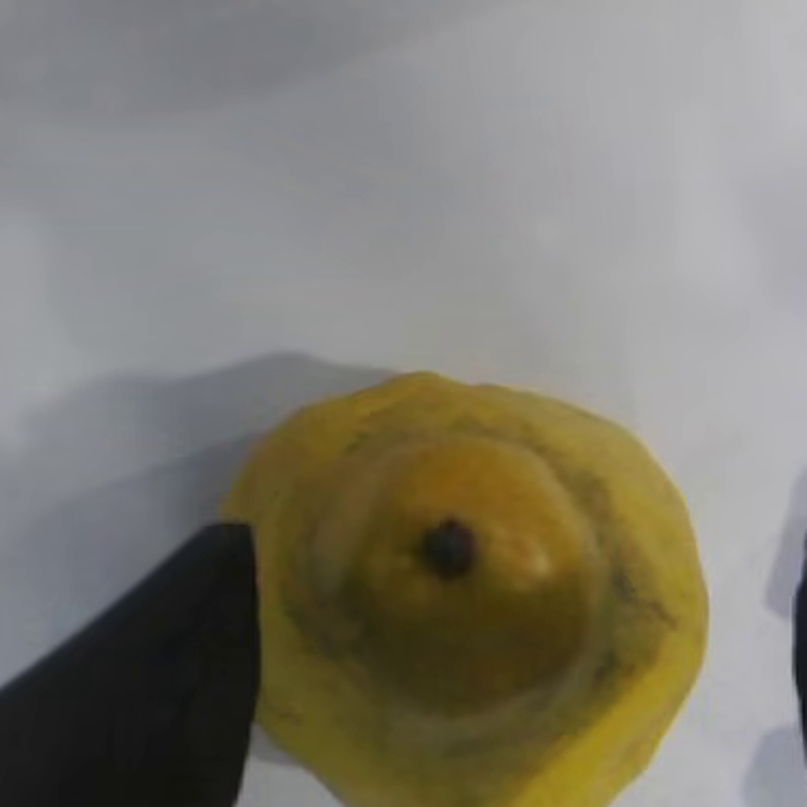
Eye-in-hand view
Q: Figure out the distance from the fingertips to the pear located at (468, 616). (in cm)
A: 1 centimetre
